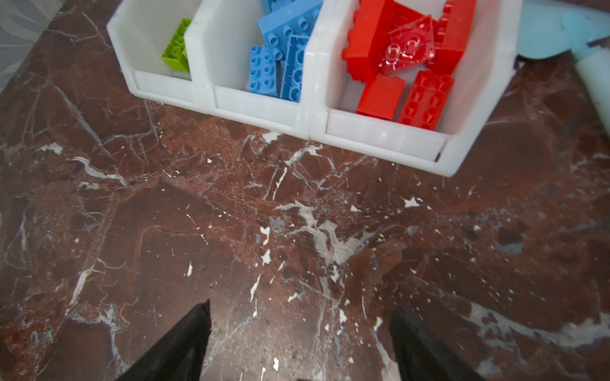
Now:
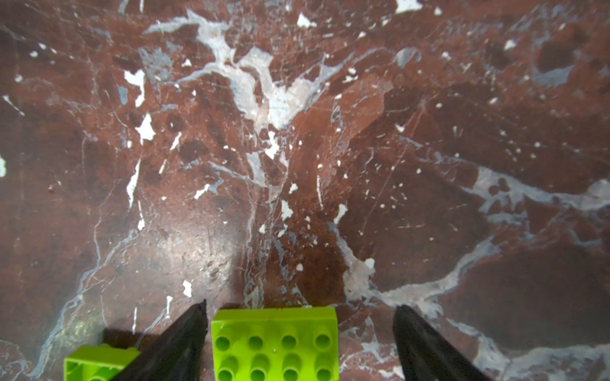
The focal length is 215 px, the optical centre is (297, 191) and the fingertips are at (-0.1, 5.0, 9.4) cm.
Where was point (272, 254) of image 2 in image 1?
[332, 347]
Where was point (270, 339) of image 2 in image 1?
out of view
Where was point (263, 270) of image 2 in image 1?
[326, 358]
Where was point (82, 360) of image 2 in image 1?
out of view
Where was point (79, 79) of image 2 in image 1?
[238, 229]
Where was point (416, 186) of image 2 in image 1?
[428, 311]
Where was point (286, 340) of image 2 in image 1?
out of view
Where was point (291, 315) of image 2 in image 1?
out of view
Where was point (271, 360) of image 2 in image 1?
out of view
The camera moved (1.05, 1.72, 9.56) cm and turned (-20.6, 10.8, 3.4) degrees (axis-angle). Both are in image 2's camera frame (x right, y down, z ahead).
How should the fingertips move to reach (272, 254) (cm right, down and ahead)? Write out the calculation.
In image 1: (332, 347)
Lens distortion: small
Without the rotation = (332, 347) rotated by (20.6, -10.8, -3.4) degrees = (294, 248)
Shift in x = 294 - 272 = 22 px
Pixels from centre = 294 - 297 = -3 px
Depth = (focal length · move right - pixels from centre · move ahead) / shift = (215 · 1.05 - (-3) · 9.56) / 22 = (225.75 - (-28.68)) / 22 = 254.43 / 22 = 11.6 cm
Right of the camera ≈ -1.3 cm
Down from the camera ≈ 3.2 cm
From the fingertips = (right, down, depth) - fingertips = (-1.3, 3.2, 11.6) - (-0.1, 5.0, 9.4) = (-1.2, -1.8, 2.2) cm
Between the fingers? no
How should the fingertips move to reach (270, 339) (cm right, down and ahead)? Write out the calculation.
In image 1: out of view, so can't triangulate
Depth ≈ 10.6 cm
Right of the camera ≈ -1.3 cm
Down from the camera ≈ 6.8 cm
From the fingertips = (right, down, depth) - fingertips = (-1.3, 6.8, 10.6) - (-0.1, 5.0, 9.4) = (-1.2, 1.8, 1.2) cm
Between the fingers? no
